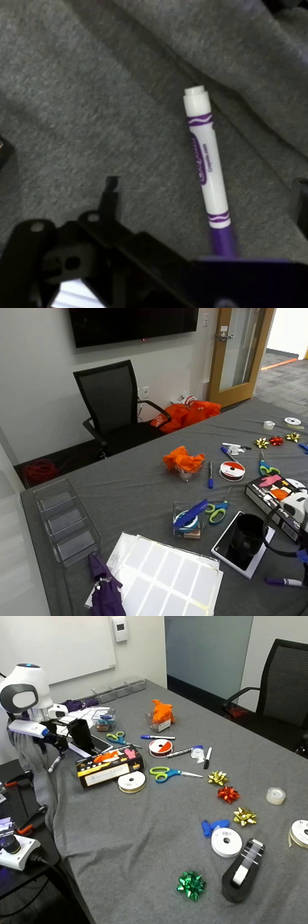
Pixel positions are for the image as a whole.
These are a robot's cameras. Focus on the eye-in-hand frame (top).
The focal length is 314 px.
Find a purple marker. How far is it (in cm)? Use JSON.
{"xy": [211, 175], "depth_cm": 20.3}
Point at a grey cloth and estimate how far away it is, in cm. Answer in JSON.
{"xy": [69, 106], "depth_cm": 19.7}
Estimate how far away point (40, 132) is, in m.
0.20
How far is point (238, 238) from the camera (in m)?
0.22
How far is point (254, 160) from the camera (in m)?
0.21
